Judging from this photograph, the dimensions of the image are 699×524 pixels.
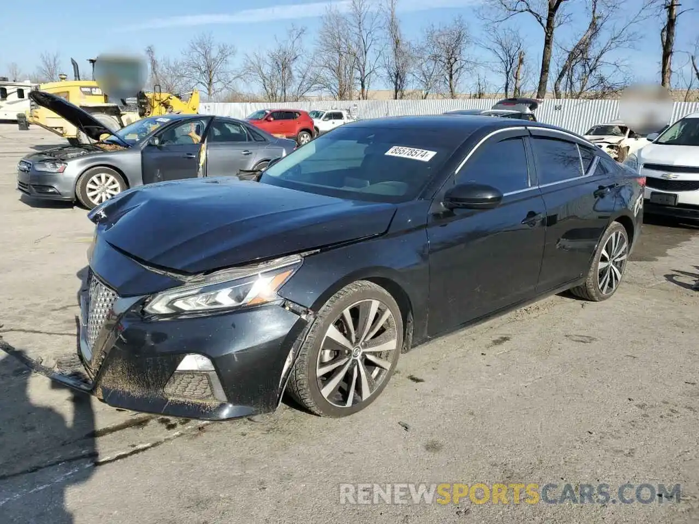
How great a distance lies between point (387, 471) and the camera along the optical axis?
2.62m

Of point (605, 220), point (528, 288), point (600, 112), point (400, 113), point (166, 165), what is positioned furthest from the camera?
point (400, 113)

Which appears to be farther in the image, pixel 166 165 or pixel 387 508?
pixel 166 165

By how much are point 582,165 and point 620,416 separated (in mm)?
2315

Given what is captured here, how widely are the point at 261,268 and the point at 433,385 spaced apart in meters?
1.49

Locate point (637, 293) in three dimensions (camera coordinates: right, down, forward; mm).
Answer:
(2879, 320, 5480)

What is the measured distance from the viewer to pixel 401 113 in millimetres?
35188

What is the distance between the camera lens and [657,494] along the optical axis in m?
2.53

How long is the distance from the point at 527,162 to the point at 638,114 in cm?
1236

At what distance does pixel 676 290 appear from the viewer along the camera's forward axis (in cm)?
560

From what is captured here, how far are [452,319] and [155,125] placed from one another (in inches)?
288

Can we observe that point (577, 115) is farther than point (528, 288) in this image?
Yes

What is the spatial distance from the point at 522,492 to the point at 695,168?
757 cm

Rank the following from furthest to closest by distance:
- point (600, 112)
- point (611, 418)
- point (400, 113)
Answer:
1. point (400, 113)
2. point (600, 112)
3. point (611, 418)

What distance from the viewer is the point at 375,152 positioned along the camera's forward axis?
390 cm

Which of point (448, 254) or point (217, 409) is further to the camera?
point (448, 254)

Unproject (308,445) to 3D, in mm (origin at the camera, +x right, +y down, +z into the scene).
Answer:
(-210, 938, 2793)

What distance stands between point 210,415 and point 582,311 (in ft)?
12.0

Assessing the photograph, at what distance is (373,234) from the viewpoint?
3016 millimetres

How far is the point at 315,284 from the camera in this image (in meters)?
2.70

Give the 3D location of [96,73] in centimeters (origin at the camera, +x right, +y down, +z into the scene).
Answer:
(-800, -596, 1730)

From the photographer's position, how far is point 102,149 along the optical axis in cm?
873

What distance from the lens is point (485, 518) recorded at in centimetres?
235
